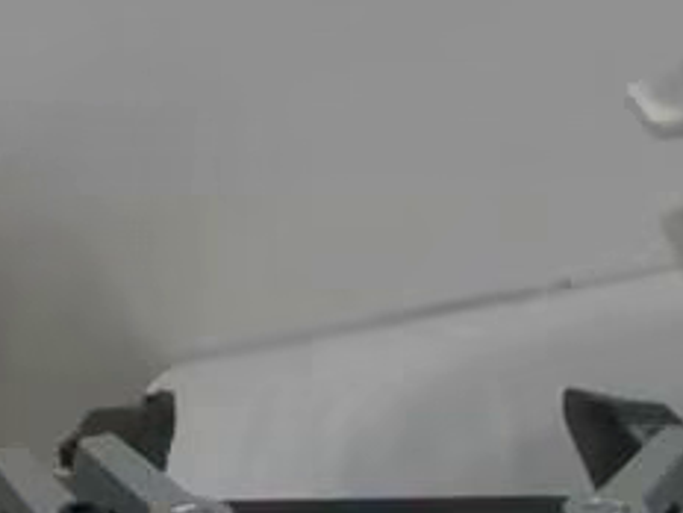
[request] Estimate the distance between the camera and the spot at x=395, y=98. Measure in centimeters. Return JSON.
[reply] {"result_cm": 71.1}
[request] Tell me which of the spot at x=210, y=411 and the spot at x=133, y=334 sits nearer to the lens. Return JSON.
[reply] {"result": "spot at x=210, y=411"}
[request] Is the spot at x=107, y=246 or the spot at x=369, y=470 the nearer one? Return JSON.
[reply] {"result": "spot at x=369, y=470"}
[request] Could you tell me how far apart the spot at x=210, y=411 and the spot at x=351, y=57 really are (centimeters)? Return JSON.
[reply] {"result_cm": 27.2}
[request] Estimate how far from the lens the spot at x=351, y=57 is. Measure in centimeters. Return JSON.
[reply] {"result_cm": 70.5}
